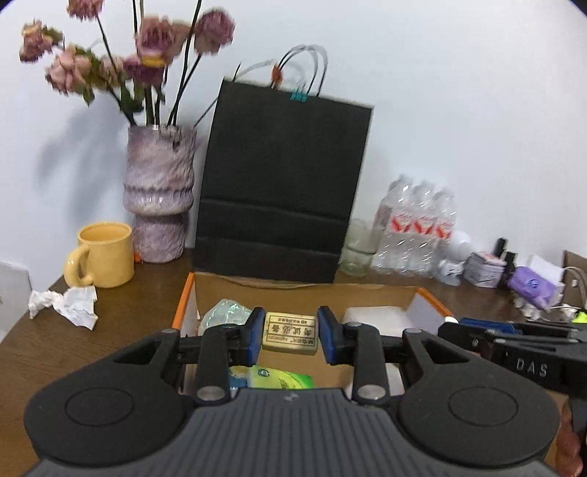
[request] Judging from the image, how far is the yellow mug at <105, 255> from the green packet at <279, 380>?
[reply] distance from the yellow mug at <105, 255> to the green packet at <279, 380> is roughly 30.0 cm
[request] Judging from the image, how far is point <466, 401> from the cardboard box at <183, 297>?
[reply] distance from point <466, 401> to the cardboard box at <183, 297> is roughly 26.1 cm
[request] Judging from the image, how far is the tan eraser at <290, 333> from point <148, 424>?
[reply] distance from the tan eraser at <290, 333> to point <148, 424> is roughly 9.3 cm
[request] Judging from the image, how far is point <105, 329> from point <462, 310>?
[reply] distance from point <105, 329> to point <462, 310> is roughly 62.8 cm
[request] Judging from the image, how far is point <105, 160> from point <393, 87>?
[reply] distance from point <105, 160> to point <393, 87> is roughly 64.0 cm
